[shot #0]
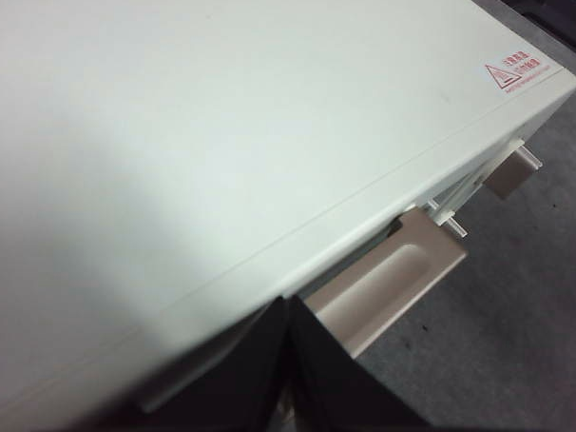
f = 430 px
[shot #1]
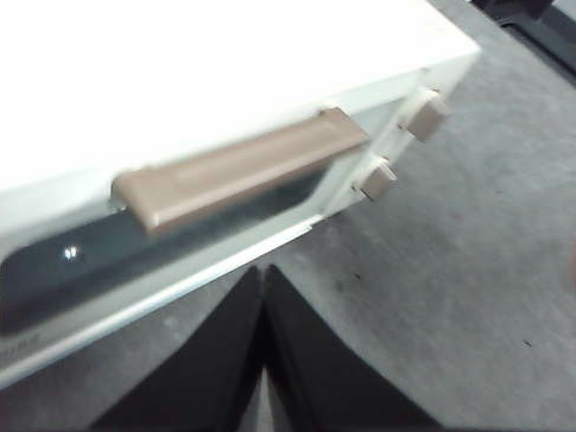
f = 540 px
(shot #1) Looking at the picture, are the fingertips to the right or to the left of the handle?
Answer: Right.
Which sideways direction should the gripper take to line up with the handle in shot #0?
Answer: Right.
